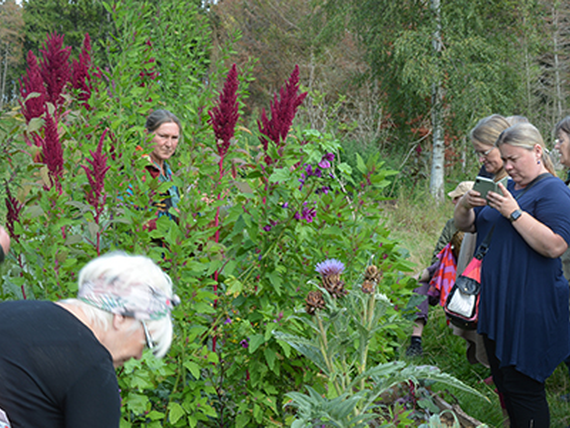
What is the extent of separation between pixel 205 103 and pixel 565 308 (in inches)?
90.7

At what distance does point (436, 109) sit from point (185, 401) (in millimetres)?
9046

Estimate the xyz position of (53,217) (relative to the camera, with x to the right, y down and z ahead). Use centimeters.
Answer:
(-79, 1, 206)

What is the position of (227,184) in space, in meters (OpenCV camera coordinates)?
(-0.24, -0.12, 2.50)

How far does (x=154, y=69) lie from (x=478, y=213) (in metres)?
2.45

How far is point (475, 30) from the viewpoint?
404 inches

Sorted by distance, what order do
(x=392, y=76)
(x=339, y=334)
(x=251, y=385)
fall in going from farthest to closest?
(x=392, y=76), (x=251, y=385), (x=339, y=334)

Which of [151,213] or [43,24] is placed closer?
[151,213]

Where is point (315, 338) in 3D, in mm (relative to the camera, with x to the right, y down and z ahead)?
(98, 404, 1992)

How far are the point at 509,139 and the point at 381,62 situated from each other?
323 inches

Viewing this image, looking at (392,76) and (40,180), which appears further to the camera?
(392,76)

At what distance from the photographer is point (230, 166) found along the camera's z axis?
289 cm

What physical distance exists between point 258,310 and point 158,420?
0.58 meters

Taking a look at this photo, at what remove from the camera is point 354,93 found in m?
14.2

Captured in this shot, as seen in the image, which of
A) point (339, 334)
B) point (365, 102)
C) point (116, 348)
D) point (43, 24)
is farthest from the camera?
point (43, 24)

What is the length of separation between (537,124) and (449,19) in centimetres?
627

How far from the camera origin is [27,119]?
236cm

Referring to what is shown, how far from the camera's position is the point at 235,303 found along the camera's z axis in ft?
7.81

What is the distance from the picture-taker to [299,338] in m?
1.91

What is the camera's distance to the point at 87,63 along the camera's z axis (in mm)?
3017

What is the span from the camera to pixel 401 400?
3027 mm

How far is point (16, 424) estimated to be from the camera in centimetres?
130

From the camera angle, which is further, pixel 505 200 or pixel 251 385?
pixel 505 200
